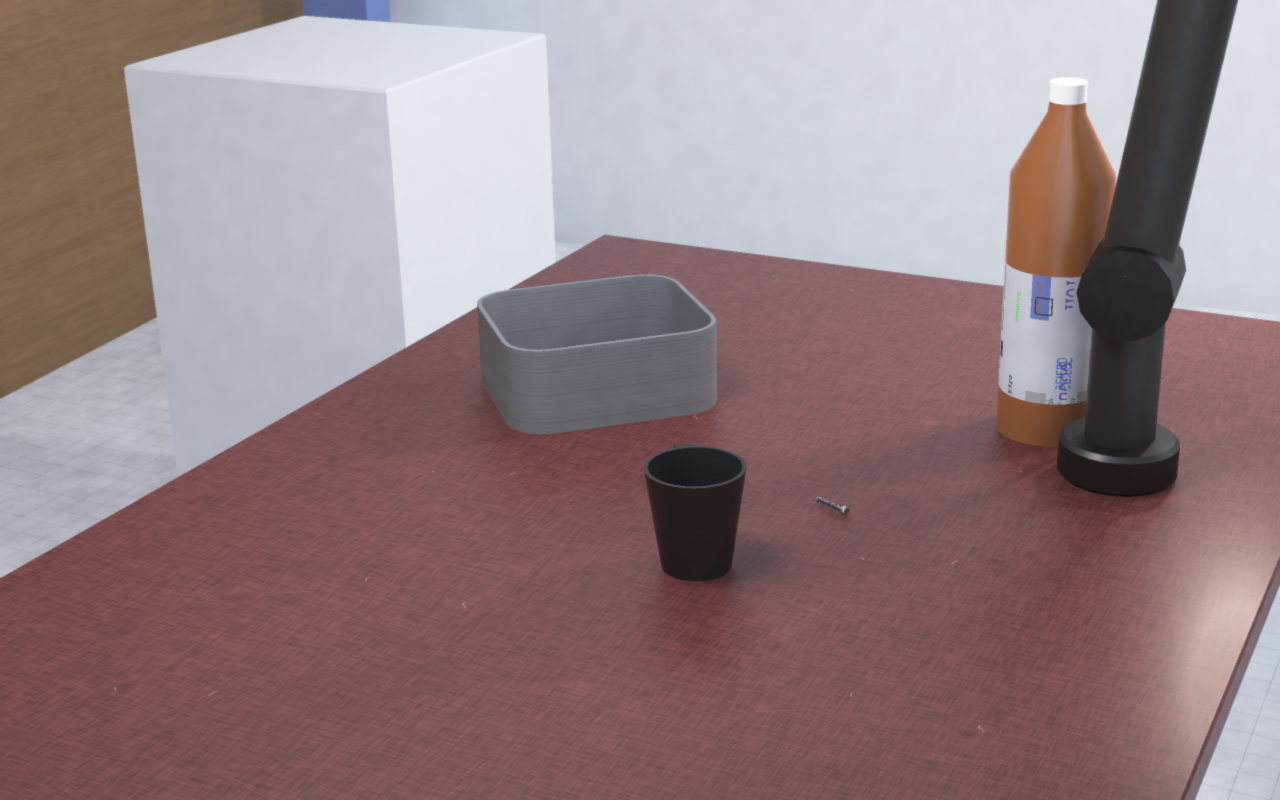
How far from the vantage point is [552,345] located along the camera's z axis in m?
1.789

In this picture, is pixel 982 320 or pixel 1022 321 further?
pixel 982 320

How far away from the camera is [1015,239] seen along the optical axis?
1.532m

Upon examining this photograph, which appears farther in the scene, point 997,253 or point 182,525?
point 997,253

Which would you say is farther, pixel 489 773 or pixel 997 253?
pixel 997 253

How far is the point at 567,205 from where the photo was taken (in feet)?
15.894

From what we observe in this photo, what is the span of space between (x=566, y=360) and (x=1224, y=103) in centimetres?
292.4

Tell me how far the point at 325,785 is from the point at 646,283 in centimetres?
78.3

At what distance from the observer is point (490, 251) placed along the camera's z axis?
2896 millimetres

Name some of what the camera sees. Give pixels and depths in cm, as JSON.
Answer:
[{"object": "cup", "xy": [697, 511], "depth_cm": 132.9}, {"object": "bin", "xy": [597, 369], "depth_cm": 161.9}]

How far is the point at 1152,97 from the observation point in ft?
4.507

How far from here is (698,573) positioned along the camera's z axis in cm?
135.7

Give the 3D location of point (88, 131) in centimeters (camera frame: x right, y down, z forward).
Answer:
(-124.6, -60.7, 408.7)

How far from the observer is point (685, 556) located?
135.1 centimetres

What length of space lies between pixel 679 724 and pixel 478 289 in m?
1.770

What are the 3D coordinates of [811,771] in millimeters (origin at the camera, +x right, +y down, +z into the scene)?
(107, 231, 1124)

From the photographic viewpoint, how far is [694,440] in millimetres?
1607

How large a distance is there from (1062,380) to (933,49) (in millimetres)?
2899
